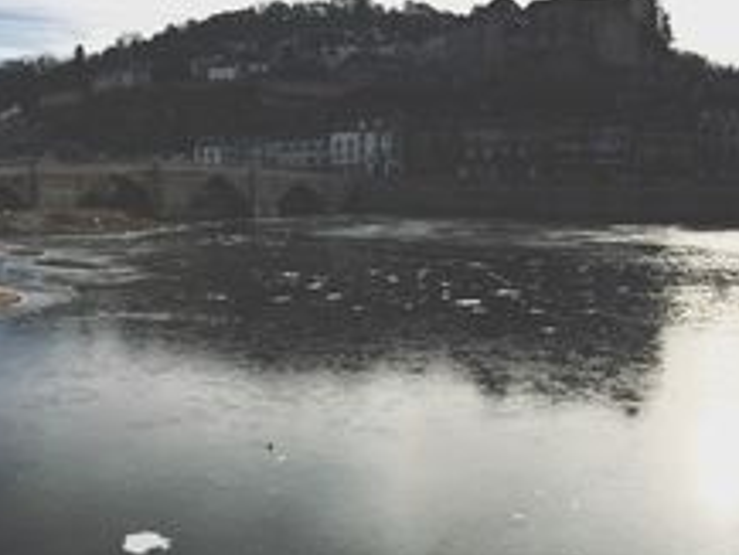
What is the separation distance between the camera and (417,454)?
71.4 ft

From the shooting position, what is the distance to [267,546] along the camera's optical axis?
1666 cm

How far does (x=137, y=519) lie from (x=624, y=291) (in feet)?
112

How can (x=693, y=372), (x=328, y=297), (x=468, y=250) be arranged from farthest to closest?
(x=468, y=250) → (x=328, y=297) → (x=693, y=372)

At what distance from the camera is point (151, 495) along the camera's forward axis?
19333mm

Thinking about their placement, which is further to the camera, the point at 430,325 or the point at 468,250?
the point at 468,250

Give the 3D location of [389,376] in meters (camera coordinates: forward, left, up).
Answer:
(29.91, -0.48, -2.19)

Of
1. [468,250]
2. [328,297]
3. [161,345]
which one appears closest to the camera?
[161,345]

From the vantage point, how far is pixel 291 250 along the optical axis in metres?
74.8

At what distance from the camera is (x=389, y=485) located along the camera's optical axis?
19.8 metres

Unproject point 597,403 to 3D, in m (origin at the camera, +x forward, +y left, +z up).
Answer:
(26.20, -4.52, -2.50)

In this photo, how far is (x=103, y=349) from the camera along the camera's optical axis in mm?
35363

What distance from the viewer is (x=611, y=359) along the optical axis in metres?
32.3

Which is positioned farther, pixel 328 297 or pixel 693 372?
pixel 328 297

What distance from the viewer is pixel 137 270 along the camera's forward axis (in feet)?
201

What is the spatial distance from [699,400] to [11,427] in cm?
1311

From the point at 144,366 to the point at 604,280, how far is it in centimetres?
2622

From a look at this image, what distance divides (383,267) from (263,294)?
12.7 metres

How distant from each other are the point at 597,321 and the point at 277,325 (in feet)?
31.2

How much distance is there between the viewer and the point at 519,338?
35.8 metres

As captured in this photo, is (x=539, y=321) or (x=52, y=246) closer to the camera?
(x=539, y=321)

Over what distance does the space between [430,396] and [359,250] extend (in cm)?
4694

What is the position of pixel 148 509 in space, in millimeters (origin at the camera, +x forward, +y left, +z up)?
(18586, 2945, -3118)
